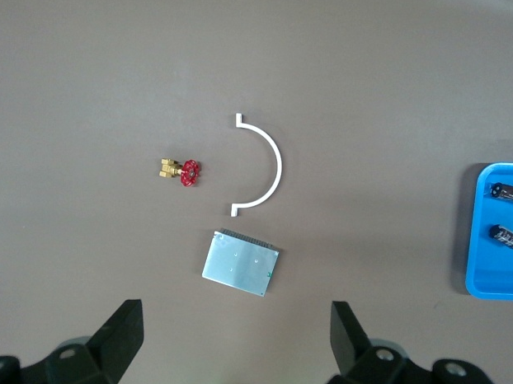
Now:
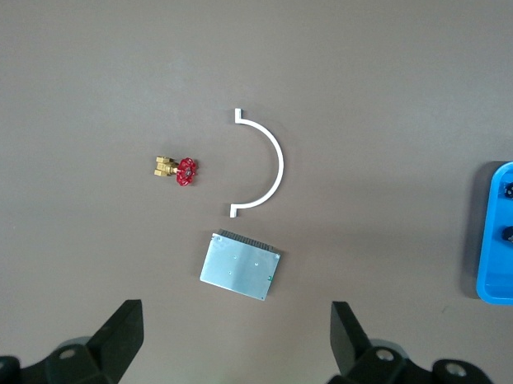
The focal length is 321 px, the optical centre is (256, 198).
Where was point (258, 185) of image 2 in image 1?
[258, 186]
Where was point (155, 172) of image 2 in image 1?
[160, 173]
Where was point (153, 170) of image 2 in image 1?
[158, 172]
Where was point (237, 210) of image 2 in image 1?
[238, 209]
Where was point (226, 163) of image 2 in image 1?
[227, 165]
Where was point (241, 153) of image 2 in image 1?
[241, 156]
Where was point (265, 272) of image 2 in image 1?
[264, 269]
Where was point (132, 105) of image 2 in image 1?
[139, 110]
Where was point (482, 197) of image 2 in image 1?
[469, 197]
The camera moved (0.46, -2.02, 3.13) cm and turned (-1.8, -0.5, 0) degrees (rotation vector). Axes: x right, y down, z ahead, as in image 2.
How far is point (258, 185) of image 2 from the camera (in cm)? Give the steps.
Same point in image 1: (258, 186)
Lens distortion: small
Without the rotation = (258, 186) rotated by (1.8, 0.5, 0) degrees = (261, 176)
Disparity in y = 176 - 185 = -9 px, too small to triangulate
Estimated depth ≈ 60.3 cm
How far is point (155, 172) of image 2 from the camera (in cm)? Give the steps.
Same point in image 1: (160, 173)
Lens distortion: small
Without the rotation = (160, 173) rotated by (1.8, 0.5, 0) degrees = (163, 163)
Disparity in y = 163 - 172 = -9 px, too small to triangulate
Estimated depth ≈ 59.0 cm
